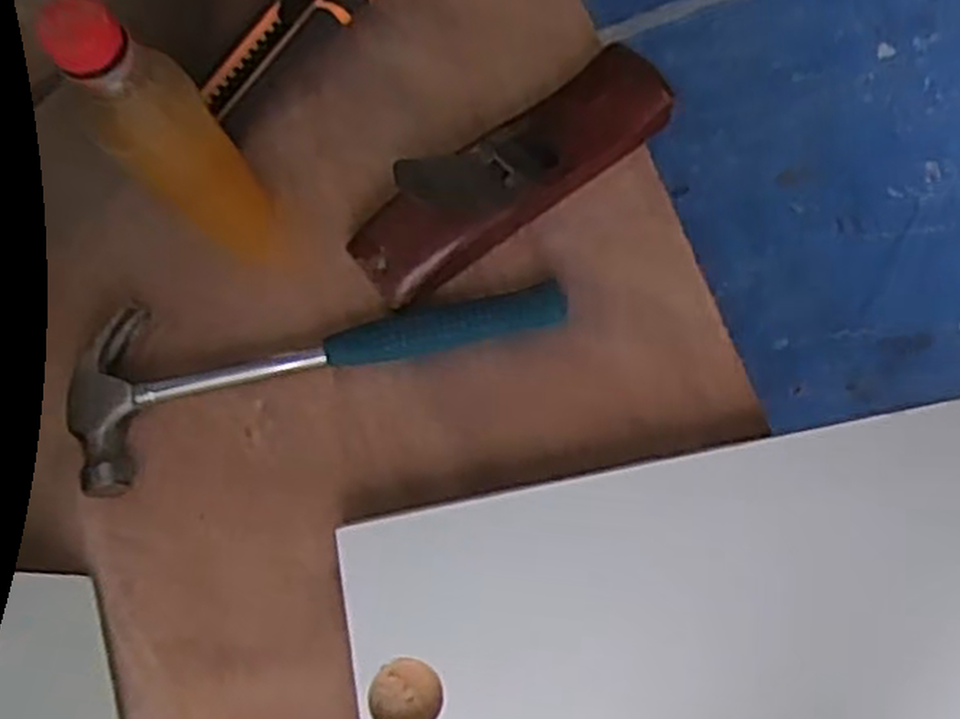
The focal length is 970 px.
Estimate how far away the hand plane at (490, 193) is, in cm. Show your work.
Opposite edges: (359, 267), (651, 62)
True size: about 20.0 cm
Size in the image = sqrt((651 - 359)^2 + (267 - 62)^2) = 357 px
Depth = focal length * true size / size in the image = 970 * 20.0 / 357 = 54.3 cm
